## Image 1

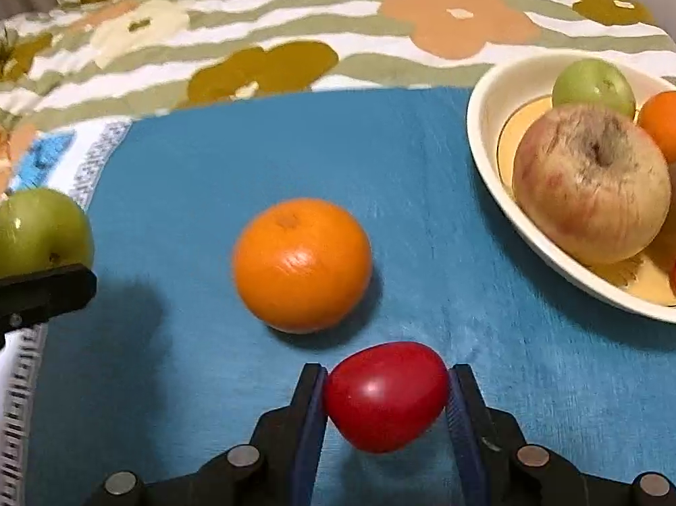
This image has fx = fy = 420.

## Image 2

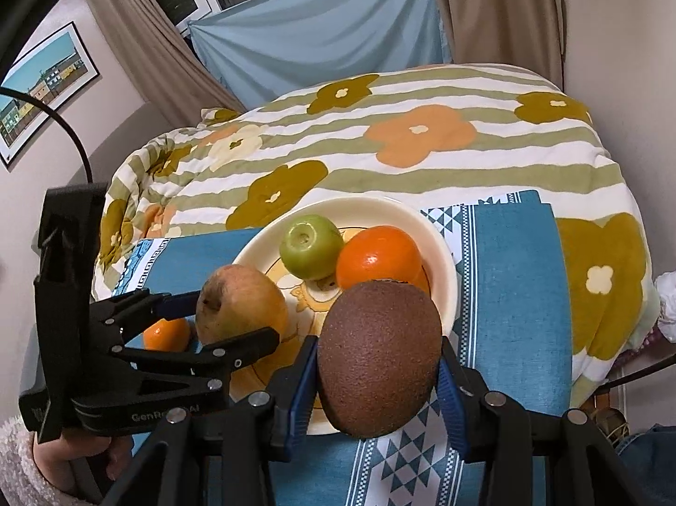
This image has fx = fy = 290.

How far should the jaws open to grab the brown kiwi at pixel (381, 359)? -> 4.4 centimetres
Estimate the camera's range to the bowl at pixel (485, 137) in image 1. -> 20.2 centimetres
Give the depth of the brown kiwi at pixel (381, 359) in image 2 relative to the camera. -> 9.0 centimetres
